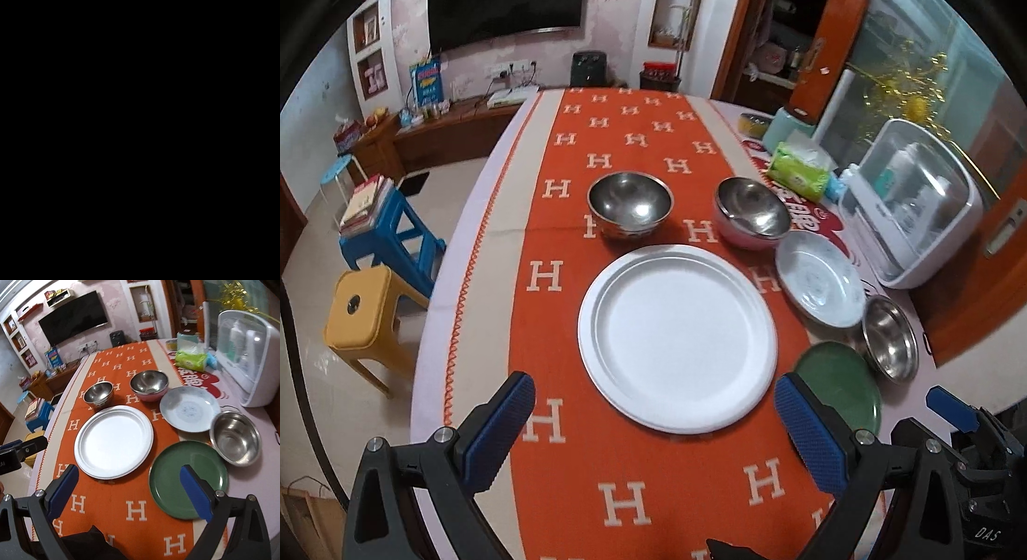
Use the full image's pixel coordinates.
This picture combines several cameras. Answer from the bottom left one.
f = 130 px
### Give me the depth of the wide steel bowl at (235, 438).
Around 28.5 cm

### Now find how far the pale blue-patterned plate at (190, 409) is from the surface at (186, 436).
Around 8.9 cm

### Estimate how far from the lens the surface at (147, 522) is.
Around 21.0 cm

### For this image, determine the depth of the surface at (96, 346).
Around 188.3 cm

